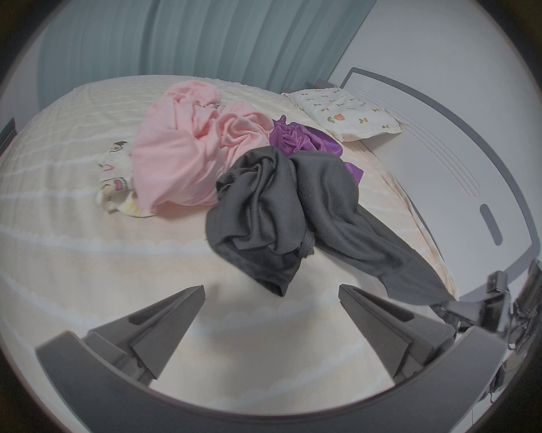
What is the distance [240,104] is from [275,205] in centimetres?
17.3

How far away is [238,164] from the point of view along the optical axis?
0.14m

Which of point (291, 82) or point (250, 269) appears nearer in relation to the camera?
point (250, 269)

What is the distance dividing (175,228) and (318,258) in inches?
7.08

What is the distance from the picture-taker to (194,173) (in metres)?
0.12

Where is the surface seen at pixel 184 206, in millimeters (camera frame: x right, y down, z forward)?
(-104, -12, 163)

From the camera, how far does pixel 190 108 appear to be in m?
0.13

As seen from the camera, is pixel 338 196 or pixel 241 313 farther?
pixel 338 196

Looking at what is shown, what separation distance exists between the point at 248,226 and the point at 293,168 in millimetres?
82

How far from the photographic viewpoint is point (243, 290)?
135 mm

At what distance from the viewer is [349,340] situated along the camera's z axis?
131 mm

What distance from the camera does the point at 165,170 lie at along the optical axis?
103 mm

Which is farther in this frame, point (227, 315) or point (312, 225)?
point (312, 225)

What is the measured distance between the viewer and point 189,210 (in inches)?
6.41

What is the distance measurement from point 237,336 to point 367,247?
0.16 metres

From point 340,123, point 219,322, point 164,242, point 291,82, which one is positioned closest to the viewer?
point 219,322

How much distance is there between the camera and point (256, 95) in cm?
61.5

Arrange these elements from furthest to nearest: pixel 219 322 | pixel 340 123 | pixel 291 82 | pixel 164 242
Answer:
pixel 291 82
pixel 340 123
pixel 164 242
pixel 219 322

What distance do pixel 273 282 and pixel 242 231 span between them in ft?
0.20

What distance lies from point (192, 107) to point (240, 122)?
6.2 cm

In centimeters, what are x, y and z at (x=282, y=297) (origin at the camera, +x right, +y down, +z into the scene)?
(1.4, 8.7, 14.3)

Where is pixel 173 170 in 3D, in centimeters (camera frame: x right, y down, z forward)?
(-8.0, -3.8, 10.5)

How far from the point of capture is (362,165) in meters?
0.50
